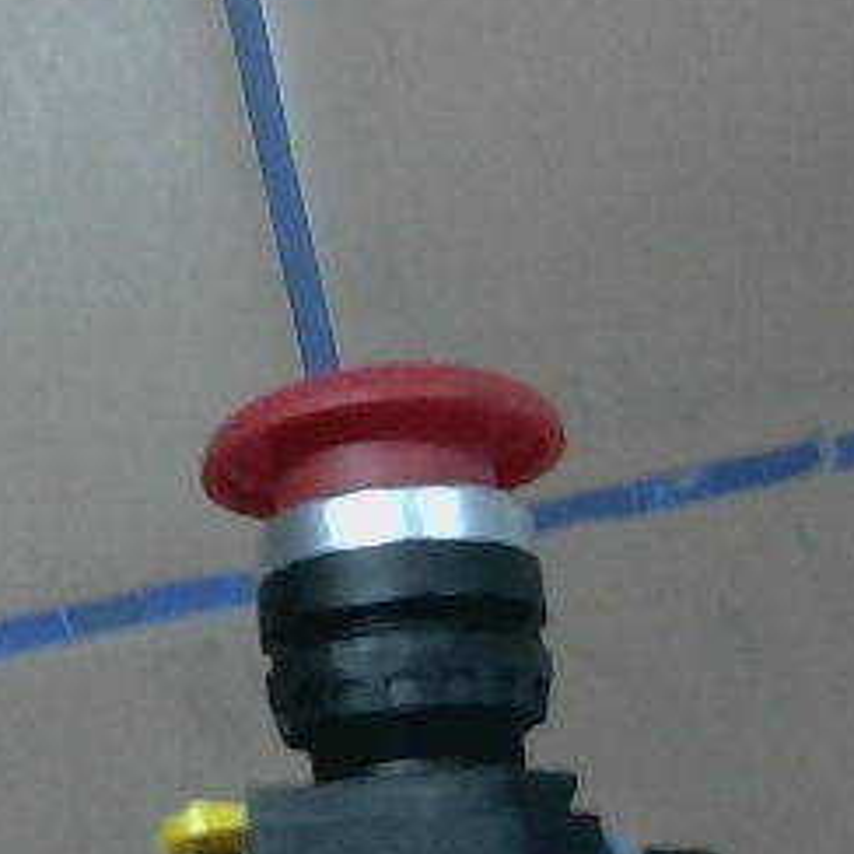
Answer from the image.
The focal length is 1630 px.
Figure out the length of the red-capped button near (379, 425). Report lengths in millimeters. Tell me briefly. Judging from the image, the red-capped button near (379, 425) is about 37 mm long.
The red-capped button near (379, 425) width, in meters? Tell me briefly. A grasp on the red-capped button near (379, 425) requires a jaw opening of about 0.012 m.
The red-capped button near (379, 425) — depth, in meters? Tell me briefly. From the viewpoint of this photo, the red-capped button near (379, 425) is 0.165 m away.
